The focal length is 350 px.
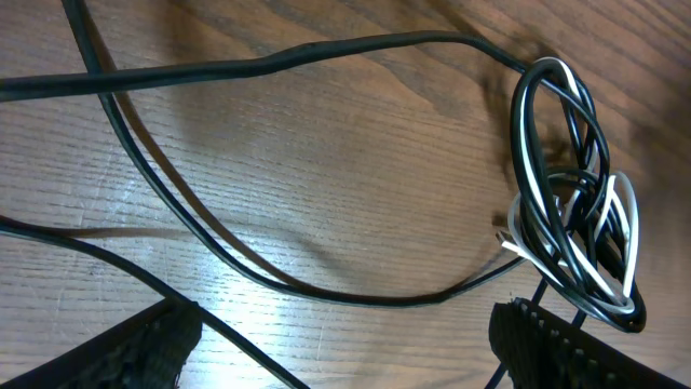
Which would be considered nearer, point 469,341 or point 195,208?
point 195,208

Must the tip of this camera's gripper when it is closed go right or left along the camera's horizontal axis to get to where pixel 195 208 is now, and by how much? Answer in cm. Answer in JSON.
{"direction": "left", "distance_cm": 7.1}

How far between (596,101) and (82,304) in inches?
11.91

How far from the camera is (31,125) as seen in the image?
5.33 inches

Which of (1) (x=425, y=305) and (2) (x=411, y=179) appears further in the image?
(1) (x=425, y=305)

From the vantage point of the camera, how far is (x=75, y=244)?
0.15 meters

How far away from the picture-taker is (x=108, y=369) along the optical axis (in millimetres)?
64

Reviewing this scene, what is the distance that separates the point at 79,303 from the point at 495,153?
230mm

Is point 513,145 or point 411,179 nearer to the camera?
point 513,145

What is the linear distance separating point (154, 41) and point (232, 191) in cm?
7.0

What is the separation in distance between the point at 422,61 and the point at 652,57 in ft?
0.51

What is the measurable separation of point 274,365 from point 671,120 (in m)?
0.31

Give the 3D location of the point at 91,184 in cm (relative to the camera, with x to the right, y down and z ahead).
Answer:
(-11.0, -0.5, 14.9)

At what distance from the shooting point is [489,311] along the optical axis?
254mm

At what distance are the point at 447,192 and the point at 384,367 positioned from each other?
0.13 meters

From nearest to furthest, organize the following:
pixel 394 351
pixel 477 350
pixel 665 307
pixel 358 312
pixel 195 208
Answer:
pixel 195 208, pixel 358 312, pixel 394 351, pixel 477 350, pixel 665 307

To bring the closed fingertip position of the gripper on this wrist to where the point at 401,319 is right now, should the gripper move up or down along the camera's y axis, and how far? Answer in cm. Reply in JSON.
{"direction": "down", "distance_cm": 4.8}

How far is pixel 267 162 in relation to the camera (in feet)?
0.55

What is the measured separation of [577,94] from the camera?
0.624 ft

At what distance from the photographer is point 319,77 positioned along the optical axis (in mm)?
160

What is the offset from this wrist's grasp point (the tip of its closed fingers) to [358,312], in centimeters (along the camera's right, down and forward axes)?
(0.8, 4.0, 12.3)

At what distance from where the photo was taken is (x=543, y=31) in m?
0.18

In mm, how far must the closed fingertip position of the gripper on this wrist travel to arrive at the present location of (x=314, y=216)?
94

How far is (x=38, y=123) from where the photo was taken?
136 mm

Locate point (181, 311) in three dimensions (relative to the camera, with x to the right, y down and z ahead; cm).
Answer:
(-4.4, 3.1, 9.1)

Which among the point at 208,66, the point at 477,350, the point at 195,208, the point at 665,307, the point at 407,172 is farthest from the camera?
the point at 665,307

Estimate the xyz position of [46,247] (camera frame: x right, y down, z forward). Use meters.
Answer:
(-0.133, 0.023, 0.153)
